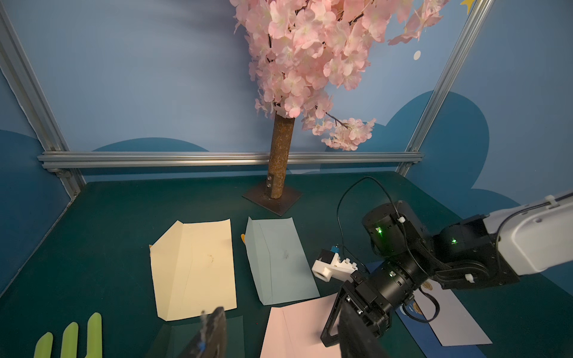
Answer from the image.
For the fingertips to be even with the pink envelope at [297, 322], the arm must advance 5.9 inches.
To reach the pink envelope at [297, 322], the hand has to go right.
